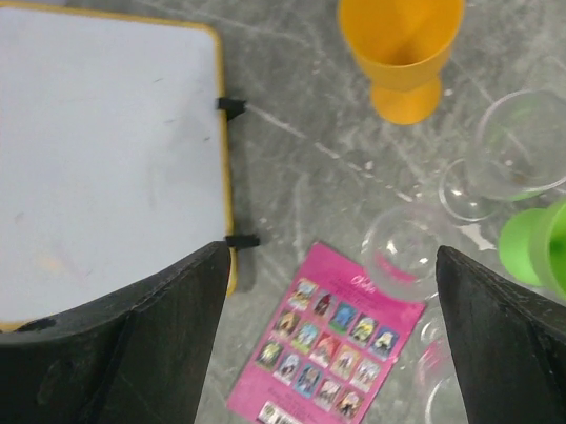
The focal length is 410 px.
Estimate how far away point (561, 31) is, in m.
0.415
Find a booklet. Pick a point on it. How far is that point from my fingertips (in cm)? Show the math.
Where the fingertips would meet: pixel (339, 253), depth ≈ 14.9 cm
Booklet: pixel (335, 336), depth ≈ 41.9 cm
Forward = object depth - fingertip depth = 41.9 - 14.9 = 27.0 cm
Right of the fingertips ≈ -0.2 cm
Down from the fingertips ≈ 11.8 cm
Straight-line distance = √(forward² + right² + down²) = √(27.0² + (-0.2)² + 11.8²) = 29.5 cm
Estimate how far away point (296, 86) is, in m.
0.459
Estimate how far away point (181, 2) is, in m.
0.494
